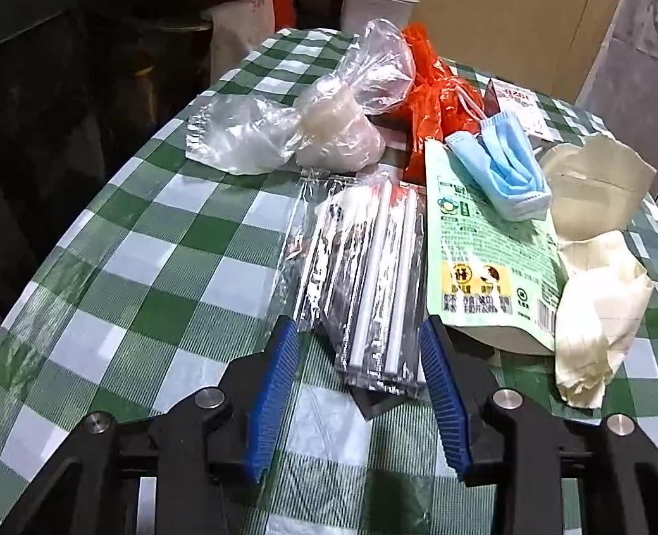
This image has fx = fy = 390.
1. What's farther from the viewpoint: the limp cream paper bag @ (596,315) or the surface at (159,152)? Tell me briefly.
Probably the surface at (159,152).
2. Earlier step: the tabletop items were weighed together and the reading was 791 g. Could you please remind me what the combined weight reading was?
The combined weight reading was 791 g.
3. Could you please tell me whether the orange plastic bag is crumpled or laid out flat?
The orange plastic bag is crumpled.
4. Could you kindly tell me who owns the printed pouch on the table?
The photo can't tell me that
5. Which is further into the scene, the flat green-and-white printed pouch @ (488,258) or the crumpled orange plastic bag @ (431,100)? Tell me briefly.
Looks like the crumpled orange plastic bag.
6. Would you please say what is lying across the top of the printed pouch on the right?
A light blue face mask
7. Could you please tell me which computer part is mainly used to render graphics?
The graphics processing unit (GPU)
